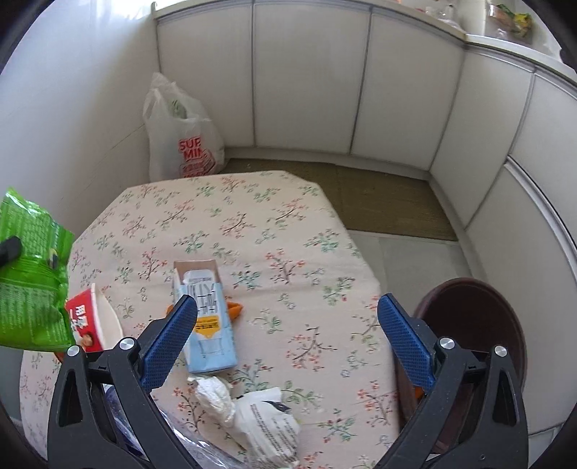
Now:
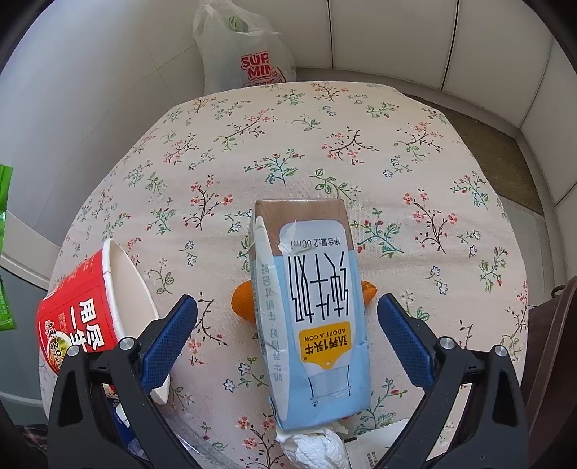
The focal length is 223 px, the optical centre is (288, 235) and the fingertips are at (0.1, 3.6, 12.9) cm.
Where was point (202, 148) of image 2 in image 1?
[148, 227]
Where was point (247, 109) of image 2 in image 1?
[177, 199]
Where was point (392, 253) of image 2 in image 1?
[254, 288]
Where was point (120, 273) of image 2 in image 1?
[100, 306]
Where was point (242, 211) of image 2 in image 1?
[172, 269]
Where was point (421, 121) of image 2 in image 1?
[294, 198]
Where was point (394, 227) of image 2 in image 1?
[257, 273]
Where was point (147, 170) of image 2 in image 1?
[111, 240]
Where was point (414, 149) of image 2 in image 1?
[281, 222]
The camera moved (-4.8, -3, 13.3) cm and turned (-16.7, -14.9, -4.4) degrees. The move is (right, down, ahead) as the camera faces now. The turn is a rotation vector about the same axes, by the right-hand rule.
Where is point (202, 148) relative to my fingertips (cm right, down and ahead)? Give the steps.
Same point in image 1: (148, 227)
Lens distortion: too large to triangulate
Estimated depth ≈ 23.8 cm
Right of the camera ≈ -10.4 cm
Down from the camera ≈ -10.5 cm
Offset = (right, down, depth) - fingertips = (-10.4, -10.5, 23.8) - (0.1, 3.6, 12.9) = (-10.5, -14.1, 10.9) cm
Between the fingers? no
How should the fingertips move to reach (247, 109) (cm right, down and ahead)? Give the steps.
Same point in image 1: (177, 199)
Lens distortion: too large to triangulate
Estimated depth ≈ 26.0 cm
Right of the camera ≈ -5.6 cm
Down from the camera ≈ -16.9 cm
Offset = (right, down, depth) - fingertips = (-5.6, -16.9, 26.0) - (0.1, 3.6, 12.9) = (-5.7, -20.5, 13.1) cm
Between the fingers? no
